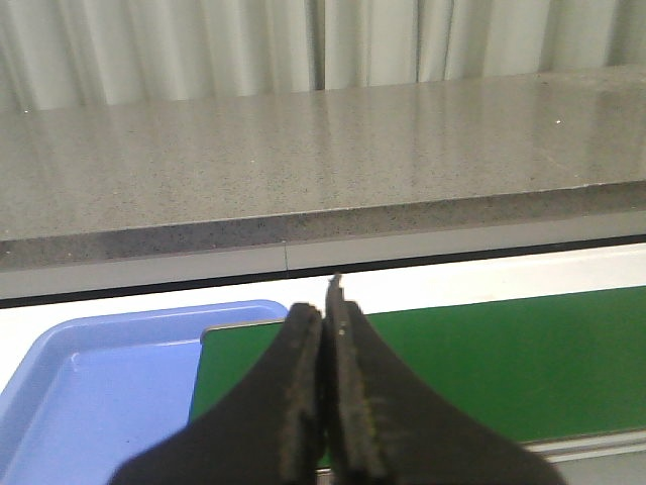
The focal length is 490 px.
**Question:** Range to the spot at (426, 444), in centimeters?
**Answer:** 6.1 centimeters

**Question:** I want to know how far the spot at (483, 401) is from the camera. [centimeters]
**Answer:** 36.0 centimeters

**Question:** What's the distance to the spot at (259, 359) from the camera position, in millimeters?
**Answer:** 85 millimeters

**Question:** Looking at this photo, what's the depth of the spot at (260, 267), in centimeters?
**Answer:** 63.2 centimeters

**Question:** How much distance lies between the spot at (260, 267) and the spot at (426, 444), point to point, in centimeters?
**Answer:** 58.0 centimeters

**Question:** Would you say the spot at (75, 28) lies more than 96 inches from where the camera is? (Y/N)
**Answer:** N

